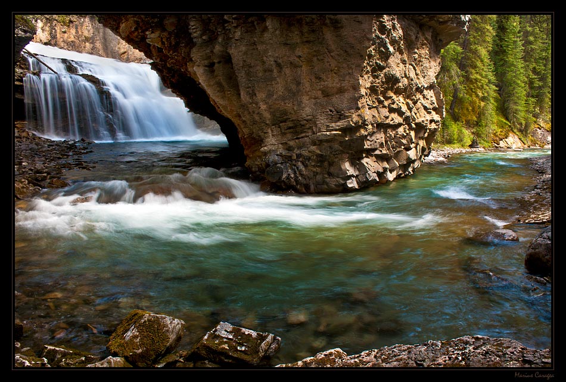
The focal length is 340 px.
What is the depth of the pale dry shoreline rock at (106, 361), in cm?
282.2
